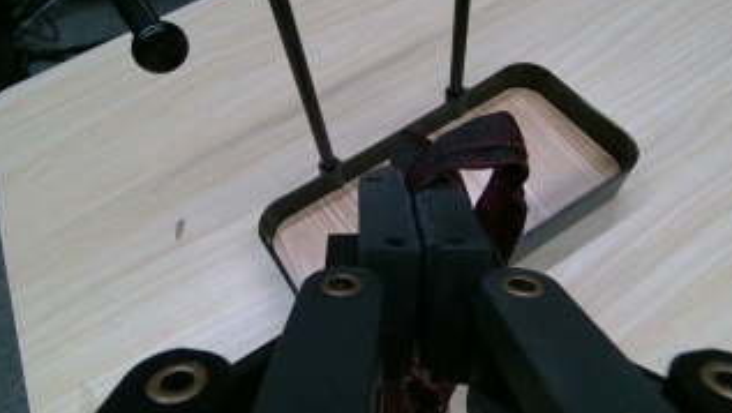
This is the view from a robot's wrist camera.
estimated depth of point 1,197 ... 36 centimeters.
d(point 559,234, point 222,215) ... 21 centimeters.
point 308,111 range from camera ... 24 centimeters.
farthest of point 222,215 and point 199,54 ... Point 199,54.
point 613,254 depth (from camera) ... 27 centimeters.
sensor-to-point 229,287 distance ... 29 centimeters.
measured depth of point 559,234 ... 28 centimeters.
